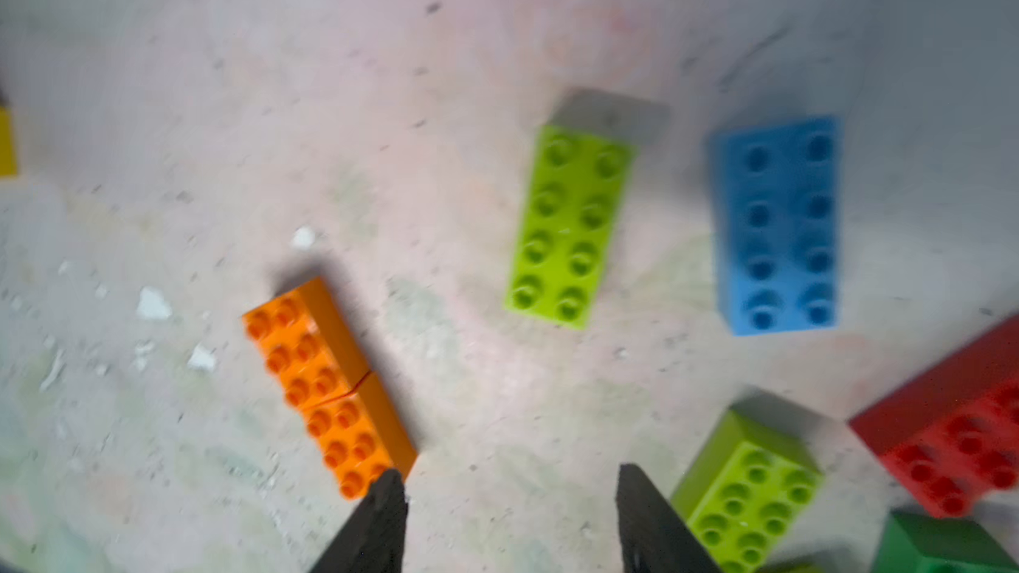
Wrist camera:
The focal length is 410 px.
Operator: How long is the lime brick located at (582, 165) in reality? Give it in millimetres. Roughly is fine.
Robot: 62
Operator: Depth to the orange brick located at (355, 426), please. Give it in millimetres. Roughly is fine.
Robot: 183
Operator: Find the true width of the lime brick located at (582, 165). Give it in millimetres. Roughly is fine.
Robot: 30
